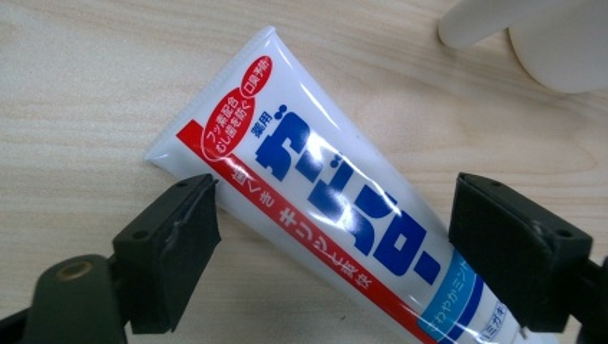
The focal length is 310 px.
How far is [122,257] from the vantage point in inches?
2.34

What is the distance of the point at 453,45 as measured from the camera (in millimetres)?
137

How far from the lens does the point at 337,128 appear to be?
0.103 m

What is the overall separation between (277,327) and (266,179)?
64mm

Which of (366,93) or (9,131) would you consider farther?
(366,93)

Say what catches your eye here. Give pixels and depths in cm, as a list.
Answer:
- toothpaste tube [323,187]: 9.9 cm

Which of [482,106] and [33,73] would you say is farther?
[482,106]

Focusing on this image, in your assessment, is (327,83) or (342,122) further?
(327,83)

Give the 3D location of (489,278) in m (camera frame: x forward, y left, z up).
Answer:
(0.077, -0.046, -0.027)

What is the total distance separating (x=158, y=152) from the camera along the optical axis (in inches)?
3.96

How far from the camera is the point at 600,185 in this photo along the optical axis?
0.547 feet

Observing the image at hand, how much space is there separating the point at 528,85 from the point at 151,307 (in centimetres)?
18.3

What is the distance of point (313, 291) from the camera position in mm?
126

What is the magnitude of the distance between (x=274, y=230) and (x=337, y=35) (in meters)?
0.083

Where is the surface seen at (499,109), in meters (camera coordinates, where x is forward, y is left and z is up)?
(0.149, -0.094, 0.030)

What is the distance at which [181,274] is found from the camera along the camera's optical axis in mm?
69

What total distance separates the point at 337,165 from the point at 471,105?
85 millimetres

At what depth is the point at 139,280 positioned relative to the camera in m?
0.061
